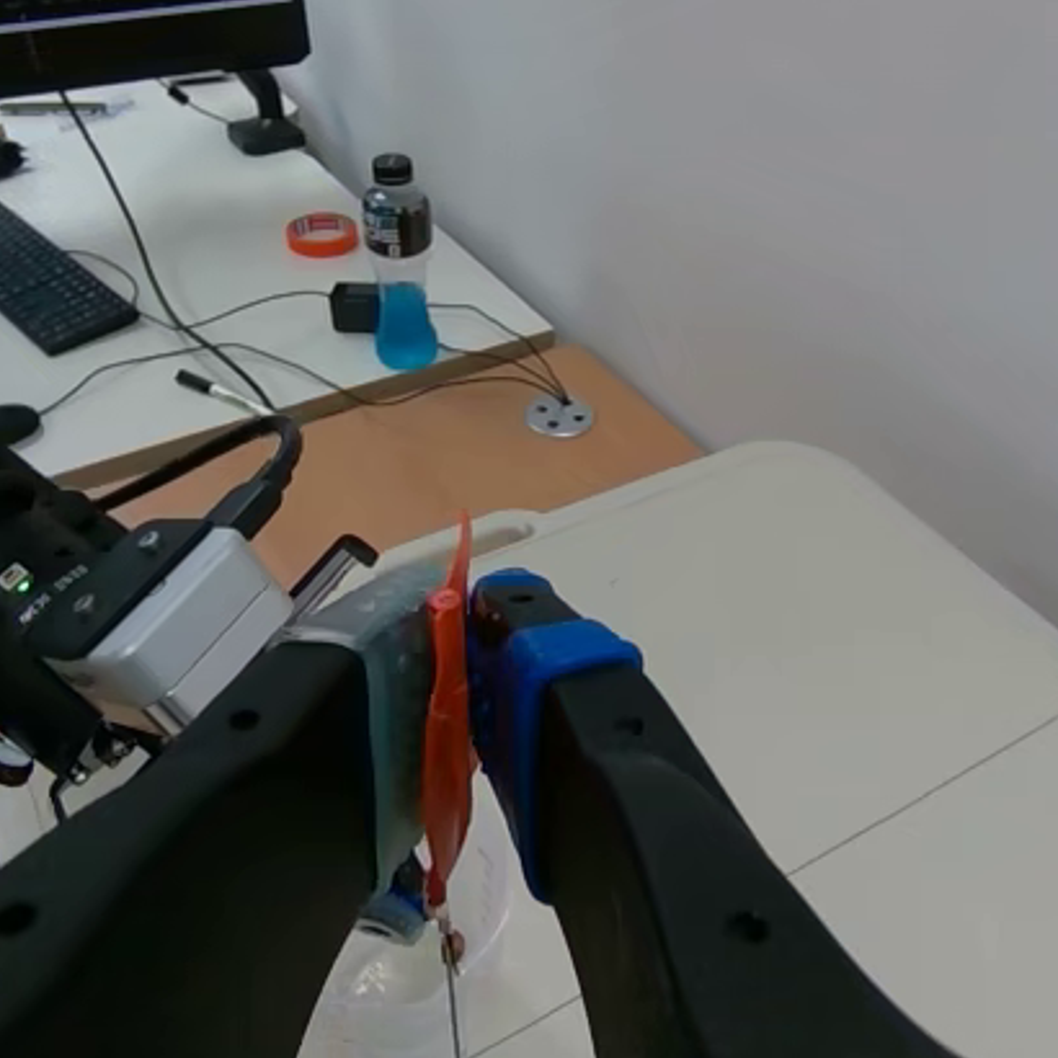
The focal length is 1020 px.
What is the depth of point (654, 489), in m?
0.66
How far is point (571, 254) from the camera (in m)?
1.13
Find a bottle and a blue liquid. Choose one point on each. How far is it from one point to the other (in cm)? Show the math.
Bottle: at (398, 210), depth ≈ 99.7 cm
Blue liquid: at (409, 347), depth ≈ 112.0 cm
Difference across the image ≈ 10.7 cm
Depth difference = 112.0 − 99.7 = 12.3 cm
Straight-line distance = √(difference across the image² + depth difference²) = √(10.7² + 12.3²) = 16.3 cm
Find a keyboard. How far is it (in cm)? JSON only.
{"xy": [14, 267], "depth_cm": 122.7}
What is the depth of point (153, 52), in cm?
124.0
